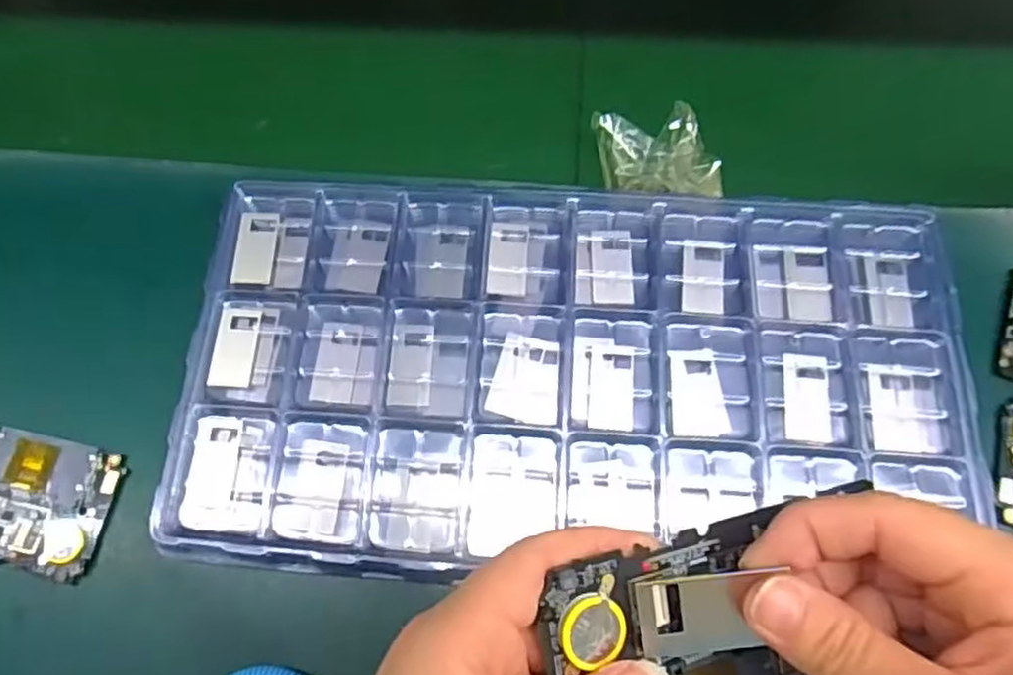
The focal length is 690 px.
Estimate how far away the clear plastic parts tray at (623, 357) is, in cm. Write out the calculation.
Edges: (181, 384), (974, 400)
Physical size ~ 40.6 cm
Size in pixels = sqrt((974 - 181)**2 + (400 - 384)**2) = 793 px
Depth = focal length * physical size / size in pixels = 690 * 40.6 / 793 = 35.3 cm
